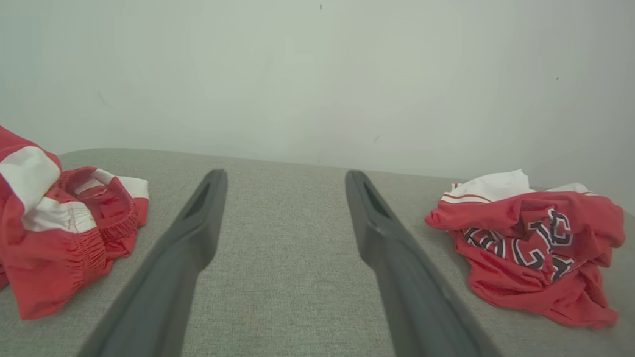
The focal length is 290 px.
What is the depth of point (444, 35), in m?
0.579
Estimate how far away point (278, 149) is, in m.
0.658
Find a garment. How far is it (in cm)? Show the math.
Pixel: (535, 237)
Opposite edges: (512, 307), (538, 191)
Span in pixels = √((538 − 512)² + (307 − 191)²) = 119 px
Physical span ≈ 11.4 cm
Depth = focal length × physical span / span in pixels = 290 × 11.4 / 119 = 27.8 cm
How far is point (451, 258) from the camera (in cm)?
31.6
